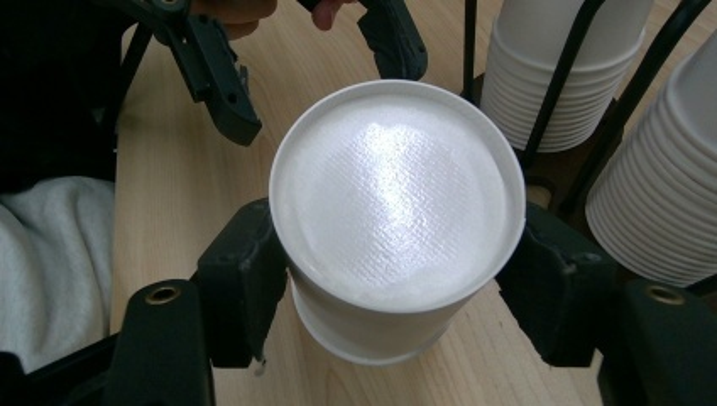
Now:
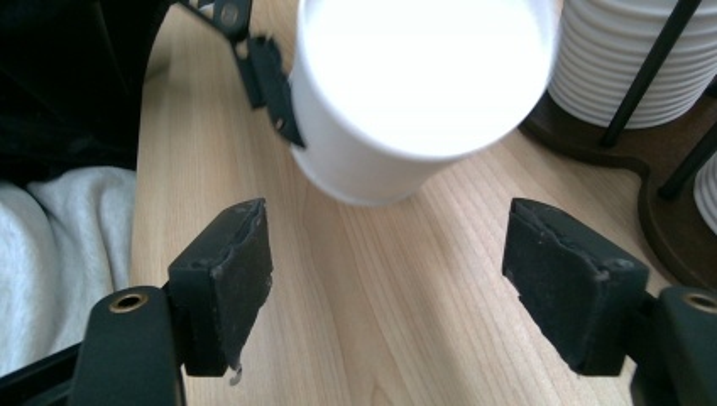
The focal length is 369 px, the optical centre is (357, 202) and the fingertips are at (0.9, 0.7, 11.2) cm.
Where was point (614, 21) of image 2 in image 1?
[520, 70]
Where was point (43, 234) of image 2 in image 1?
[24, 238]
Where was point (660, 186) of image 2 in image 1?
[561, 202]
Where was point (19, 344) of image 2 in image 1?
[23, 329]
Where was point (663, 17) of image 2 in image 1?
[553, 71]
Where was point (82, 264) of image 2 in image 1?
[64, 263]
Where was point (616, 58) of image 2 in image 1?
[524, 97]
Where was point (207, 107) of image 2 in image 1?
[181, 135]
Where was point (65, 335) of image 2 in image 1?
[59, 322]
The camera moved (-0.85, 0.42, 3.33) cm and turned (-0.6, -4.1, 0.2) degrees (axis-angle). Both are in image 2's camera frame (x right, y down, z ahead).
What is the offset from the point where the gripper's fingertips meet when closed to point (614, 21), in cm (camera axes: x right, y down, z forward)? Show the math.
Same point in image 1: (520, 70)
Lens distortion: small
Without the rotation = (520, 70) rotated by (0.6, 4.1, -0.2) degrees = (553, 60)
Disparity in x = 553 - 614 = -61 px
Pixels from centre = 553 - 357 = 196 px
Depth = (focal length * move right - pixels from centre * move ahead) / disparity = (369 * (-0.85) - 196 * 3.33) / (-61) = (-313.65 - 652.68) / (-61) = -966.33 / (-61) = 15.8 cm
Right of the camera ~ 11.1 cm
Down from the camera ~ -7.9 cm
Offset = (right, down, depth) - fingertips = (11.1, -7.9, 15.8) - (0.9, 0.7, 11.2) = (10.2, -8.6, 4.6) cm
Between the fingers? no
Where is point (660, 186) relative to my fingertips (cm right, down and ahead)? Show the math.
Same point in image 1: (561, 202)
Lens distortion: small
Without the rotation = (561, 202) rotated by (0.6, 4.1, -0.2) degrees = (597, 197)
Disparity in x = 597 - 660 = -63 px
Pixels from centre = 597 - 357 = 240 px
Depth = (focal length * move right - pixels from centre * move ahead) / disparity = (369 * (-0.85) - 240 * 3.33) / (-63) = (-313.65 - 799.2) / (-63) = -1112.85 / (-63) = 17.7 cm
Right of the camera ~ 14.7 cm
Down from the camera ~ -0.8 cm
Offset = (right, down, depth) - fingertips = (14.7, -0.8, 17.7) - (0.9, 0.7, 11.2) = (13.8, -1.5, 6.5) cm
Between the fingers? no
